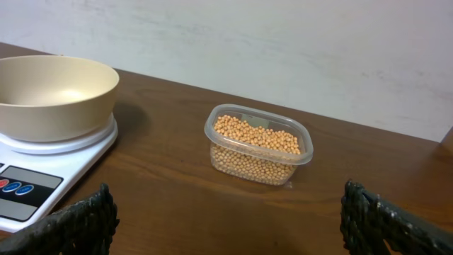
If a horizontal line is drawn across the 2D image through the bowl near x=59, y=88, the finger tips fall below it.
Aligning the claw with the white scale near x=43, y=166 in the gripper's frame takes 0.218 m to the left and 0.086 m down.
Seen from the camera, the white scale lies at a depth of 0.273 m.
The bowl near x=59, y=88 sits 0.385 m from the gripper's fingertips.
